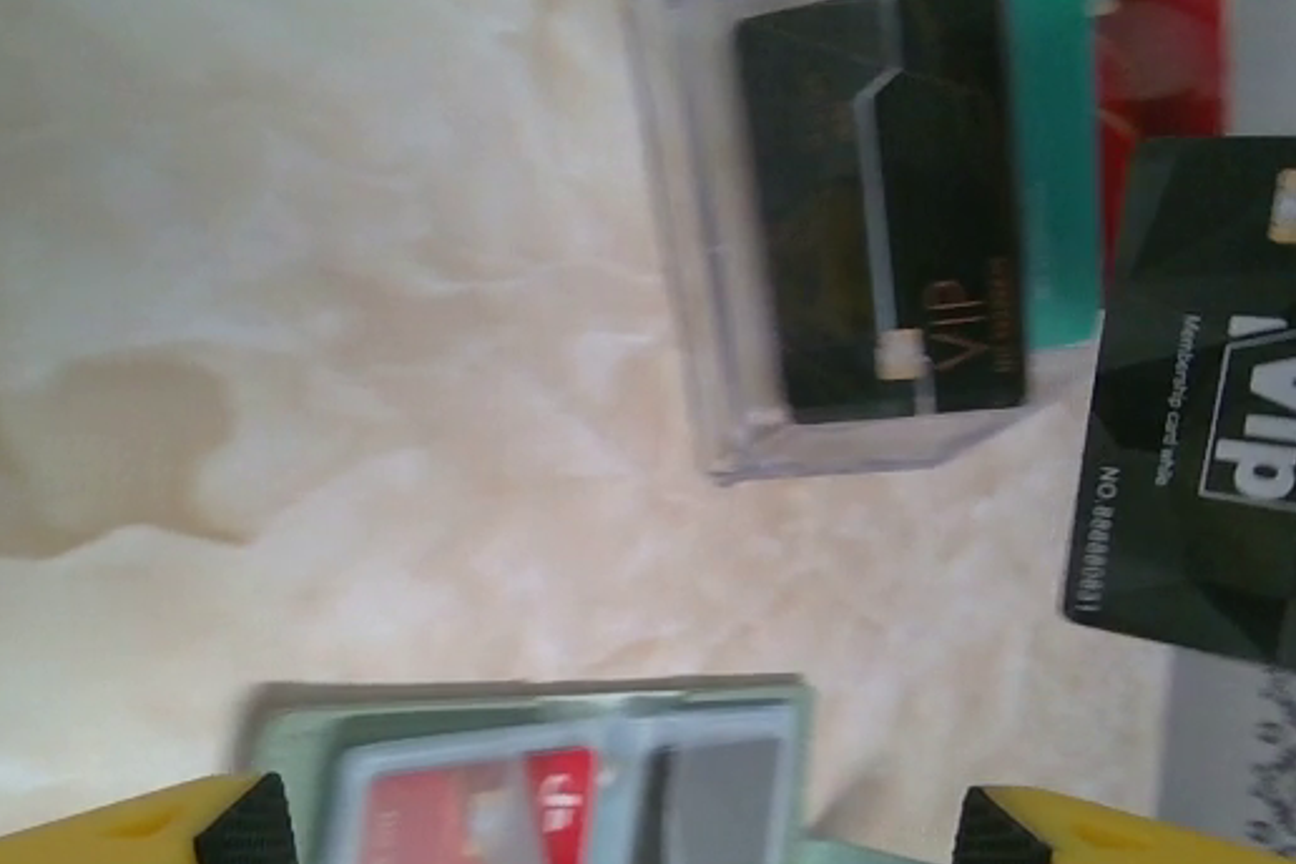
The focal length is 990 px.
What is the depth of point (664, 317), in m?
0.209
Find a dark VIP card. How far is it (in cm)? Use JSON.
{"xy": [1254, 521], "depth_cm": 16.2}
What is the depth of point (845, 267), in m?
0.217
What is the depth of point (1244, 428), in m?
0.162
